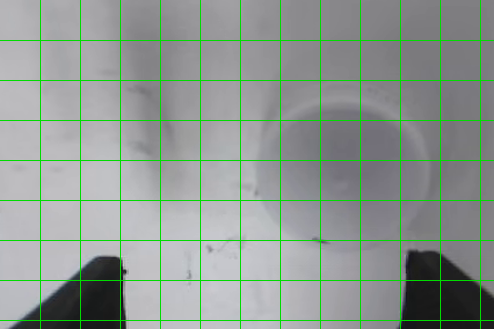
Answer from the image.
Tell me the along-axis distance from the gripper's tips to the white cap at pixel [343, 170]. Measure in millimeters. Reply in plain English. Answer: The white cap at pixel [343, 170] is 17 mm ahead.
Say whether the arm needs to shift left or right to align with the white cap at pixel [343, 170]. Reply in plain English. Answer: It's right for the white cap at pixel [343, 170].
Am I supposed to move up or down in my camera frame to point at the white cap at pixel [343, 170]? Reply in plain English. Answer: The answer is up.
